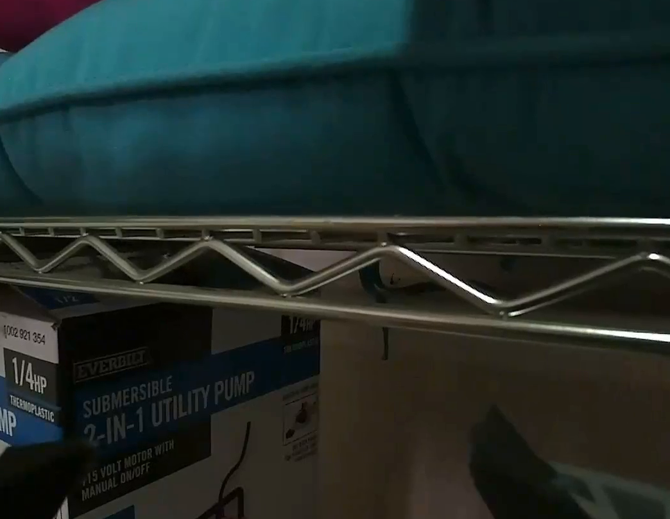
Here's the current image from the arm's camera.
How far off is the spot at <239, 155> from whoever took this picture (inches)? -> 6.8in
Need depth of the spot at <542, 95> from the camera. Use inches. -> 5.1in
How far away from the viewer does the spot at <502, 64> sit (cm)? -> 13.1cm
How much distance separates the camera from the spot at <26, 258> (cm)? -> 23.9cm
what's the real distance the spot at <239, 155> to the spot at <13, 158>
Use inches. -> 4.2in
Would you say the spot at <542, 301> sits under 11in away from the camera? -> yep
